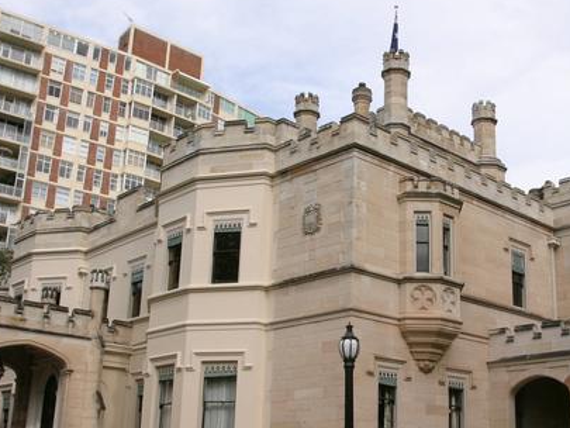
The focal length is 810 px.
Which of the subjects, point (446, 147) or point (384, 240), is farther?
point (446, 147)

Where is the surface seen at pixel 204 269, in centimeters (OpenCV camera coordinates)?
(-257, 180, 2629)

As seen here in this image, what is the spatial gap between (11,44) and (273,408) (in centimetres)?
5647

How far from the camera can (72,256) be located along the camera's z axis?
36.0 metres

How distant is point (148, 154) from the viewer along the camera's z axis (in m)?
77.8

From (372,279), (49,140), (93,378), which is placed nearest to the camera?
(372,279)

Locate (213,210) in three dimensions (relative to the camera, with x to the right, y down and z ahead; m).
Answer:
(-2.34, -0.11, 26.86)

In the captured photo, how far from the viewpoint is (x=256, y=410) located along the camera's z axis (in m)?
24.2

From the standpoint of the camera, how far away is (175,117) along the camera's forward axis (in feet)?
266

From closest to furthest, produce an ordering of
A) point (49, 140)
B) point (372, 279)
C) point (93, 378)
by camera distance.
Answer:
point (372, 279)
point (93, 378)
point (49, 140)

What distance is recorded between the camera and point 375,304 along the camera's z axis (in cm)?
2331

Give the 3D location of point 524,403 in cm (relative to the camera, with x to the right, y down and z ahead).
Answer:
(822, 651, 2704)

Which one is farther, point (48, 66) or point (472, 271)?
point (48, 66)

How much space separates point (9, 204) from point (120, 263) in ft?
126

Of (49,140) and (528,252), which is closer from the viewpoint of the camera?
(528,252)

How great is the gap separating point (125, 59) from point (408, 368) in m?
60.8

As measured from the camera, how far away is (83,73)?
247ft

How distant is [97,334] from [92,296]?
144 centimetres

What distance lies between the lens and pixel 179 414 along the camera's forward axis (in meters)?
24.7

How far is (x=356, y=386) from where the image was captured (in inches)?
869

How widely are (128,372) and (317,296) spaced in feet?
31.5

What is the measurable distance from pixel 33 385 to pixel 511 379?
57.9 feet

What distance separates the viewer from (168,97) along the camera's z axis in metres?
81.7
